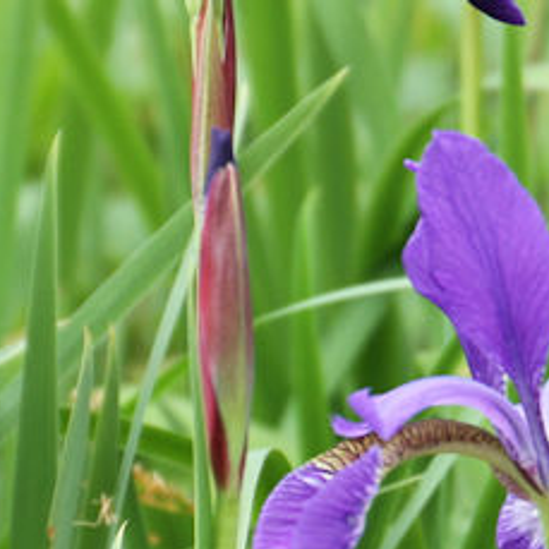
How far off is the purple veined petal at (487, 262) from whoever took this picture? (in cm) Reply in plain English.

Estimated at 37.5 centimetres.

